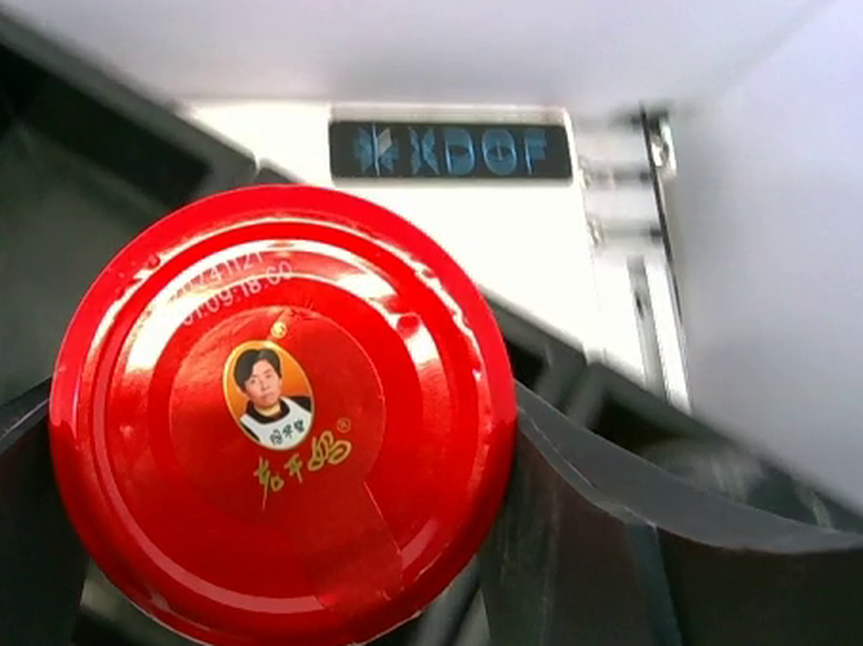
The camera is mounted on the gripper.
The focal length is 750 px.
Prompt: How far should the jaws open to grab the red cap seen at 284,401?
Response: 65 millimetres wide.

